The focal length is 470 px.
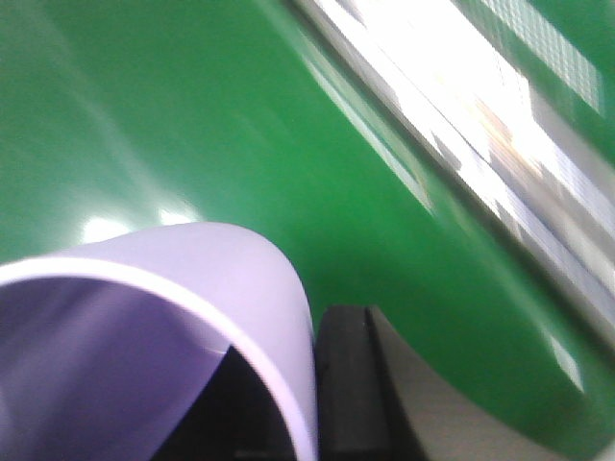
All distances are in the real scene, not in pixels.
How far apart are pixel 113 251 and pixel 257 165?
205mm

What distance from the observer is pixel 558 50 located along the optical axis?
11.68 inches

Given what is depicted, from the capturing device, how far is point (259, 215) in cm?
28.1

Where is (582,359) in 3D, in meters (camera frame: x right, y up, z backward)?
(0.153, -0.081, -0.265)

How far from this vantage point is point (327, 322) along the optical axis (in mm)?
109

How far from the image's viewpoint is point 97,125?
0.956ft

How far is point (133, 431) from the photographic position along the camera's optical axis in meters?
0.128

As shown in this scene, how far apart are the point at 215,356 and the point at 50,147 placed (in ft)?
0.651

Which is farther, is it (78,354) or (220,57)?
(220,57)

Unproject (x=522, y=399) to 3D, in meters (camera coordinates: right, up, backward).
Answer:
(0.117, -0.101, -0.261)

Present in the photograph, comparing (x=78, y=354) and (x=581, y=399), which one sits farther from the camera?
(x=581, y=399)

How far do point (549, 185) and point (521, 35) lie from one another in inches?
3.82

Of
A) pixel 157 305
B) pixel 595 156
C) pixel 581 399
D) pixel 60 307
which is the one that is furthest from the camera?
pixel 595 156

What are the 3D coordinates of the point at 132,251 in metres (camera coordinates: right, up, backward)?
(-0.031, -0.007, -0.086)

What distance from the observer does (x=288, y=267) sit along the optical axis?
13.1cm

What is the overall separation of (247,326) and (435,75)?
0.851 ft

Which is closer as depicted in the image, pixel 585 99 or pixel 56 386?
pixel 56 386

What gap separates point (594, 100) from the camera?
29.1cm

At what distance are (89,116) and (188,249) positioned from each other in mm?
233

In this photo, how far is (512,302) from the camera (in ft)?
0.887

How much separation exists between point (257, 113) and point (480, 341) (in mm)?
186

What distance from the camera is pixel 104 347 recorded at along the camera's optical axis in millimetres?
131

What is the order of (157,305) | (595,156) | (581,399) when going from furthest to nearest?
(595,156) > (581,399) > (157,305)
